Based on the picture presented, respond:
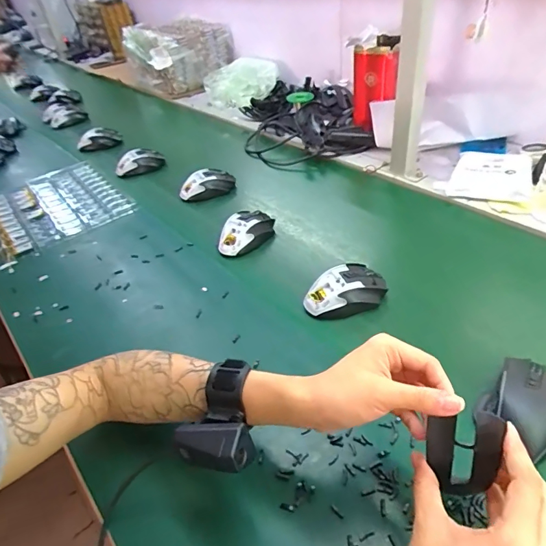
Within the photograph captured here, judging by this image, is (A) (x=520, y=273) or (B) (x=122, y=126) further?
(B) (x=122, y=126)

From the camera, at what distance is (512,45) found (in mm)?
810

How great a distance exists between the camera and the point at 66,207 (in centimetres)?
86.4

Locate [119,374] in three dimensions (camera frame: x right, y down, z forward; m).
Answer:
(-0.148, 0.098, 0.405)

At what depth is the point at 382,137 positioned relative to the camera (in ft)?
3.002

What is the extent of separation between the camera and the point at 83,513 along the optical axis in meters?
1.129

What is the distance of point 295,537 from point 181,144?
3.611 feet

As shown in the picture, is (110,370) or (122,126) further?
(122,126)

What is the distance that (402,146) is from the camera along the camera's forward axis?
82.1cm

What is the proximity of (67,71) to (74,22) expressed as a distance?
245 mm

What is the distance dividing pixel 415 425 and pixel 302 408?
93 millimetres

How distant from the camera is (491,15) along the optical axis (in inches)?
31.66

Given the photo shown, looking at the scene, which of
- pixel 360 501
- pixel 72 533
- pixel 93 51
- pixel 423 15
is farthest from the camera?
pixel 93 51

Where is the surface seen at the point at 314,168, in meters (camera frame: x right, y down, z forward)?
(0.091, -0.228, 0.912)

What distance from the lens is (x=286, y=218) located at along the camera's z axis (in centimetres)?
77.4

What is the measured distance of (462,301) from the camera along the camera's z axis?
2.387 feet

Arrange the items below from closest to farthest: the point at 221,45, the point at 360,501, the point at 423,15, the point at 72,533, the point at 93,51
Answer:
the point at 360,501
the point at 423,15
the point at 72,533
the point at 221,45
the point at 93,51

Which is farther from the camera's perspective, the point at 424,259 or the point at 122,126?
the point at 122,126

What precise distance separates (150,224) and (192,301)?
245 millimetres

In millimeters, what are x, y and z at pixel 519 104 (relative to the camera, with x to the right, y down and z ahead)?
(488, -334, 829)

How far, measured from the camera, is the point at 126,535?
375 mm

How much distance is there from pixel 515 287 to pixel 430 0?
47.5 cm

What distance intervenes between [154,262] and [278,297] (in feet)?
0.746
